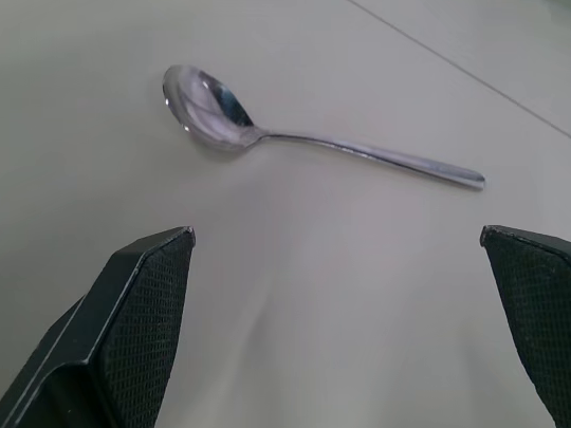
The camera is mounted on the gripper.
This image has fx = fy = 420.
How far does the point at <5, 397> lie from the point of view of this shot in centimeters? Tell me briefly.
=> 5.2 centimetres from the camera.
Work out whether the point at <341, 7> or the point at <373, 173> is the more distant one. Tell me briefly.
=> The point at <341, 7> is further away.
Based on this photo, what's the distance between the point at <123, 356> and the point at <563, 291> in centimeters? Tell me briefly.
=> I get 7.5 centimetres.
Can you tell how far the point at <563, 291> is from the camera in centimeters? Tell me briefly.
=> 7.4 centimetres.
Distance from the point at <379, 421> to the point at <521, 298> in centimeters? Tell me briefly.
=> Looks like 7.2 centimetres.
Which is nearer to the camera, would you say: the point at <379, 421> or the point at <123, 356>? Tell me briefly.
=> The closer one is the point at <123, 356>.
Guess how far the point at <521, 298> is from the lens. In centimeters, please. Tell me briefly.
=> Somewhere near 8.7 centimetres.
